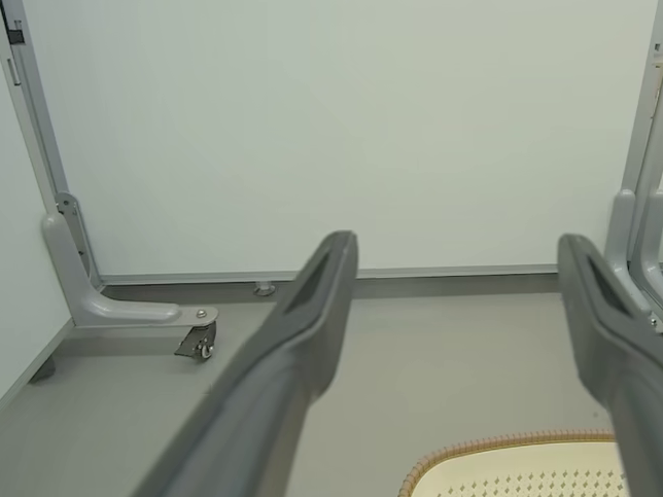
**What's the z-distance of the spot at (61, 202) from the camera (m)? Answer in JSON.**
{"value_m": 0.921}

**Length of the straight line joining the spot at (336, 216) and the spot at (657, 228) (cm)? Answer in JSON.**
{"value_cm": 60.6}

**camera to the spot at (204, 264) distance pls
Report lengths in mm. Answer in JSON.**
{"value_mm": 978}

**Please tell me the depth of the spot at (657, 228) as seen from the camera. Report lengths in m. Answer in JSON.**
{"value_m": 0.859}

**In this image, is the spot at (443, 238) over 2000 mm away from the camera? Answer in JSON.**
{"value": false}

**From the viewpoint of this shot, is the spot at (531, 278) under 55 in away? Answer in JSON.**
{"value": true}

